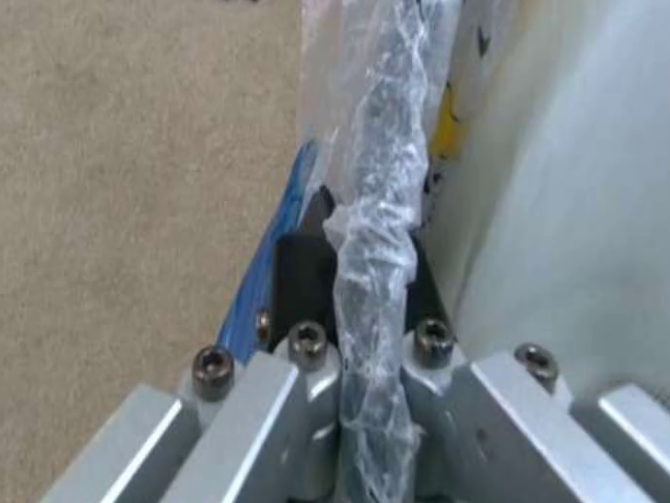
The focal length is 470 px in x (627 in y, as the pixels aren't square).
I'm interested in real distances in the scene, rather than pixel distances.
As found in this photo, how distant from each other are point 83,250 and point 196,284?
0.107m

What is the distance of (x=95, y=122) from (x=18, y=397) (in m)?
0.212

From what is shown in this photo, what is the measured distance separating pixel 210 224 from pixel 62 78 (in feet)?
0.644

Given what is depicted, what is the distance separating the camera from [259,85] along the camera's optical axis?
54.7 cm

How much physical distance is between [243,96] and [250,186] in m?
0.091

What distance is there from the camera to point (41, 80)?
456 millimetres

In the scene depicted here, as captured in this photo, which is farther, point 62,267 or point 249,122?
point 249,122

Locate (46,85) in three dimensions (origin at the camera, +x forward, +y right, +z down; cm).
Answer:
(45.6, -29.9, -12.9)

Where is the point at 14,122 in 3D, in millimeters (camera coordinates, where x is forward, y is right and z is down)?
(433, -319, -96)

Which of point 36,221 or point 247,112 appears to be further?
point 247,112

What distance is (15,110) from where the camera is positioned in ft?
1.434

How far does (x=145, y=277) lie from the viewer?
1.426ft

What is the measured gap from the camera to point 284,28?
23.15 inches

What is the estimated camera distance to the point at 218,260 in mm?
464

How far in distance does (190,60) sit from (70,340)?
0.272 meters

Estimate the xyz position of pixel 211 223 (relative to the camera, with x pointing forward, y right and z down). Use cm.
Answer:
(47.3, -12.8, -2.1)

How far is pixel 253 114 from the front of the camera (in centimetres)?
53.2

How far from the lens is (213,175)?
49.2 cm

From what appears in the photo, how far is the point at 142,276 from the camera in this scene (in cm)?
43.4

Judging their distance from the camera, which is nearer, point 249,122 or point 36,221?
point 36,221

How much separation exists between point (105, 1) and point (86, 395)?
33.7cm
